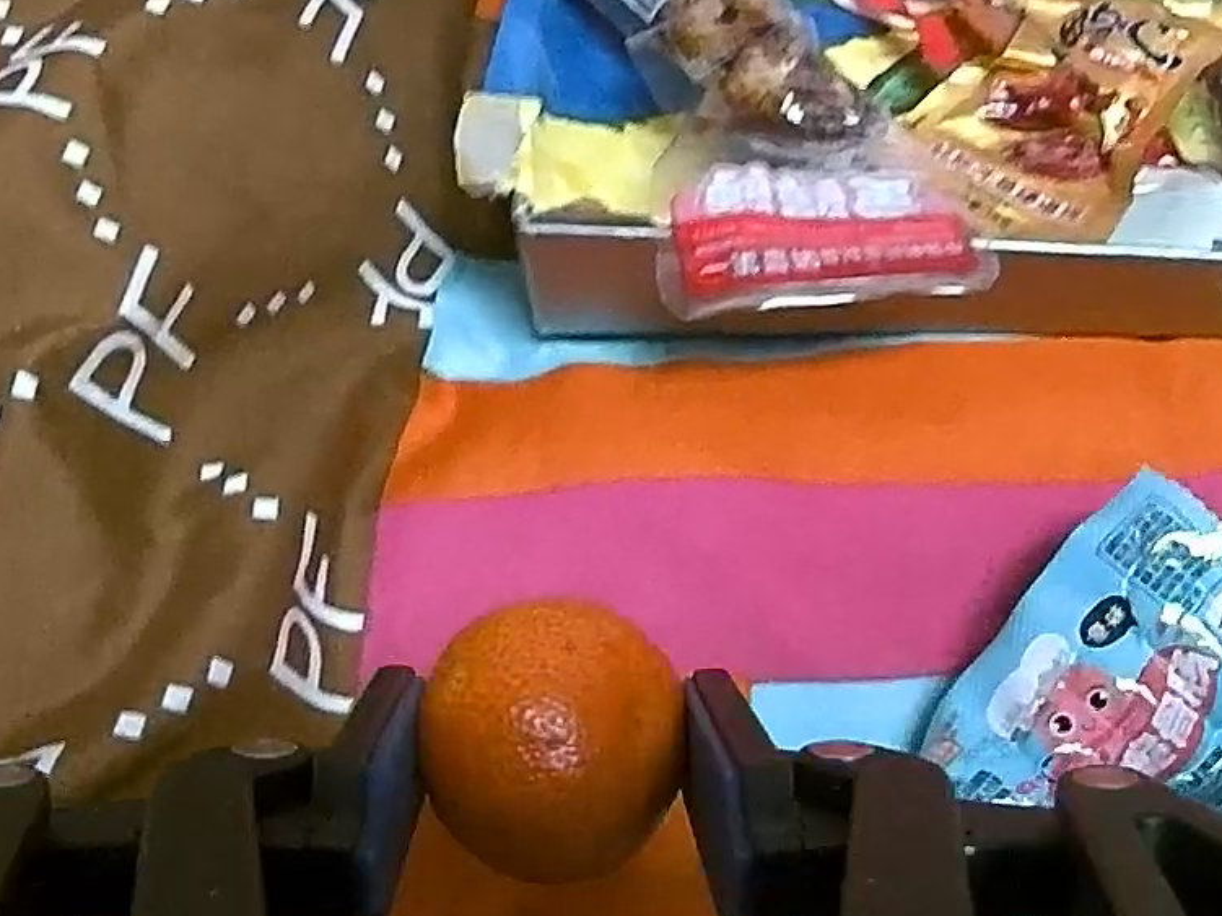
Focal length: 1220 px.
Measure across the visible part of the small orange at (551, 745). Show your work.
Real size: about 3.4 cm
Edges: (551, 599), (551, 884)
Size in the image = 884 - 599 = 285 px
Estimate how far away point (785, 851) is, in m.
0.10
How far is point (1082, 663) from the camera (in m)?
0.20
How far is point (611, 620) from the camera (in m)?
0.14
